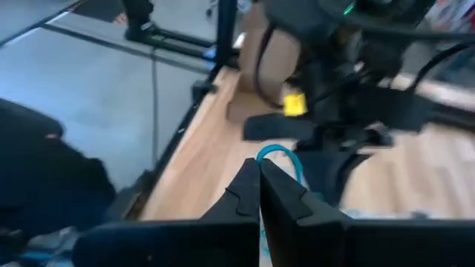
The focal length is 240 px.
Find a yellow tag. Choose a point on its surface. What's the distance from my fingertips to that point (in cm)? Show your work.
Where the fingertips would meet: pixel (260, 173), depth ≈ 10.9 cm
Yellow tag: pixel (294, 99), depth ≈ 18.7 cm
Ahead = object depth - fingertip depth = 18.7 - 10.9 = 7.8 cm
Right of the fingertips ≈ 3.4 cm
Down from the fingertips ≈ -4.4 cm
Straight-line distance = √(ahead² + right² + down²) = √(7.8² + 3.4² + (-4.4)²) = 9.6 cm
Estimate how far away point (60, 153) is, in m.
0.55
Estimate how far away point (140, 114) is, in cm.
146.0
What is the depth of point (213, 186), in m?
0.41
